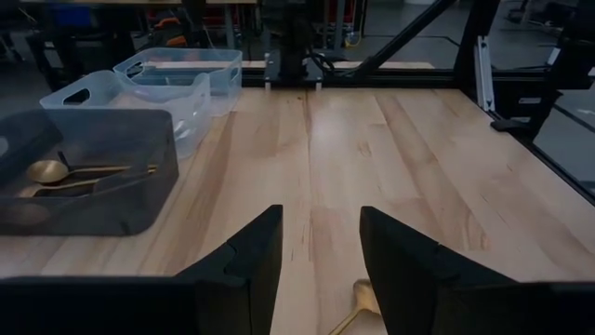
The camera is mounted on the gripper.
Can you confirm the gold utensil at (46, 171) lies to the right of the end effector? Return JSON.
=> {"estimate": false}
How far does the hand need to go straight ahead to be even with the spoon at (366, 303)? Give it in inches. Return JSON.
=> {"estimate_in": 3.8}
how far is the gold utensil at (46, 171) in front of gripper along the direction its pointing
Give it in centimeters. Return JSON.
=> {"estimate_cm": 24.9}
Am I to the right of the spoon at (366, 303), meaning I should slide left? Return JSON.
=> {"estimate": false}
